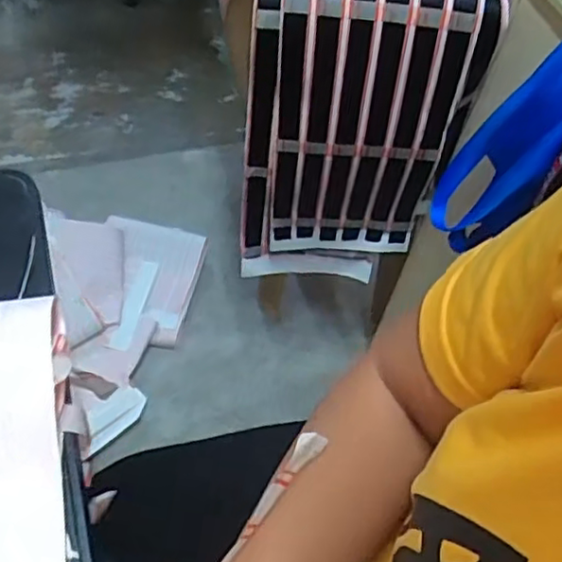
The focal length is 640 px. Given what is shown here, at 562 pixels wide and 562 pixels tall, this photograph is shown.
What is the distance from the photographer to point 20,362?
432 mm

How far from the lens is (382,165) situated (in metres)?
0.826

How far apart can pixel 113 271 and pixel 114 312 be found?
0.266ft

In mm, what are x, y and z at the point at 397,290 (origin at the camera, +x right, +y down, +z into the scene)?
(185, 15, 1004)

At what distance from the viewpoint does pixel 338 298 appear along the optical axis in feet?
4.519

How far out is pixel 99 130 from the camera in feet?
5.330

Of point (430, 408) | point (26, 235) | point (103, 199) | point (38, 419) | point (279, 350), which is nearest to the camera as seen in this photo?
point (430, 408)

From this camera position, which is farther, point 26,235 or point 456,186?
point 456,186

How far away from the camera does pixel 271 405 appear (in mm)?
1227

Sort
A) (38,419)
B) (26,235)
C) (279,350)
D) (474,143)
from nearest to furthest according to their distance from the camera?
(38,419) < (26,235) < (474,143) < (279,350)

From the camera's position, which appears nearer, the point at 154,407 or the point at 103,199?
the point at 154,407

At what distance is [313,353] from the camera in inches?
50.58

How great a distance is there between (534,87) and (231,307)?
0.833 metres

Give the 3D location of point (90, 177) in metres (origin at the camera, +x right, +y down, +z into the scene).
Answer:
(-0.427, -0.233, 1.450)

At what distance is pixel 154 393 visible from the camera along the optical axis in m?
1.180

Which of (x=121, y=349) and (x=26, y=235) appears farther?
(x=121, y=349)

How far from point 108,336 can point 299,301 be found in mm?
391

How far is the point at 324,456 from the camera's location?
366 mm

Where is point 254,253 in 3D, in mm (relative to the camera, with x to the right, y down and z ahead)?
(-39, -42, 973)

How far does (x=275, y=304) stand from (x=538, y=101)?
2.633ft

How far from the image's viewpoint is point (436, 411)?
14.75 inches

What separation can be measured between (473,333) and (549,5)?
0.554 meters

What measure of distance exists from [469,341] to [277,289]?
1.032 m
